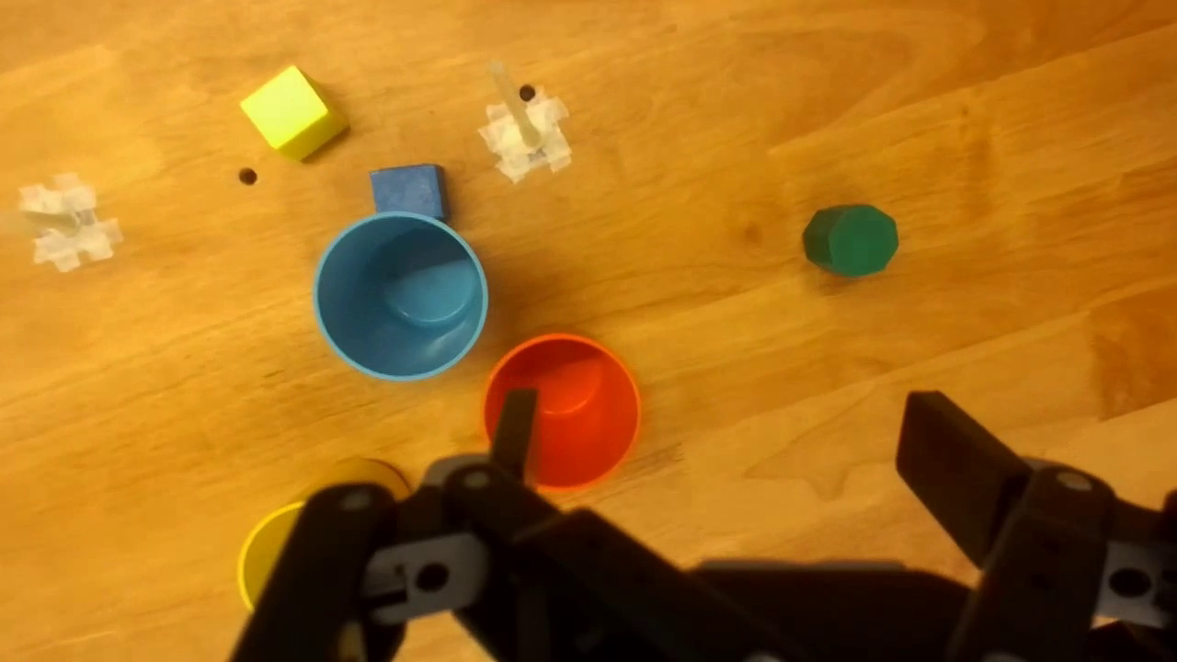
the green block @ <851, 233> grasp width: 5.0 cm
